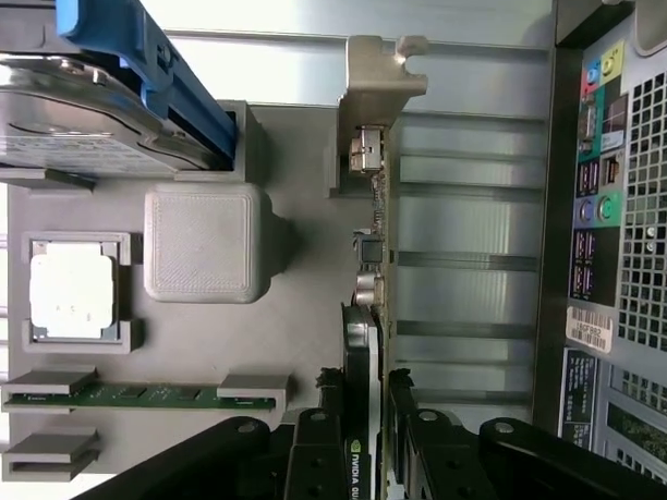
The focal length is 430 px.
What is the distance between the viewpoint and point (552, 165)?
0.746 ft

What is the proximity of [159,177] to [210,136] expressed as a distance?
7.5 centimetres

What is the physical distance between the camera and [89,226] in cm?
24.0

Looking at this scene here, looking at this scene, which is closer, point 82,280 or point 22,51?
point 22,51

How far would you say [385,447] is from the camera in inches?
5.47

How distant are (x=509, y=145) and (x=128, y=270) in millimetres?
226

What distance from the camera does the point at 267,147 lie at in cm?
24.1

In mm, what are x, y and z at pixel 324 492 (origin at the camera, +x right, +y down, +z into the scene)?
(-2, 43, 75)

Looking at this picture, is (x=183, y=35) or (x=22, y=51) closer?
(x=22, y=51)

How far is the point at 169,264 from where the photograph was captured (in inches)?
3.93

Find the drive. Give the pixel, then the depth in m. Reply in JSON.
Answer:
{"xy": [77, 121], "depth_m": 0.122}

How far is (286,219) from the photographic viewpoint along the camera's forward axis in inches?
9.51

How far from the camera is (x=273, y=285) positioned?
242 millimetres

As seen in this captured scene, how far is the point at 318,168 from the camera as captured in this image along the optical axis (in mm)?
241

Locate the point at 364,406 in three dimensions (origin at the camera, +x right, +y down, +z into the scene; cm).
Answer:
(1.0, 5.2, 14.0)

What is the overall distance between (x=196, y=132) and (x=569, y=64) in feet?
0.646

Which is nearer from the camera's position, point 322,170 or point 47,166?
point 47,166

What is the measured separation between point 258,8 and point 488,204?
172 millimetres
